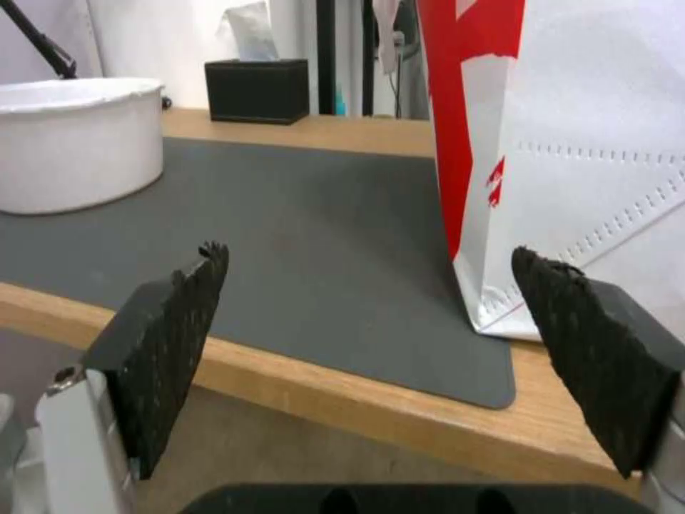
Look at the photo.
From end to end, how long is the black tissue box in inches?
=> Approximately 9.0 in.
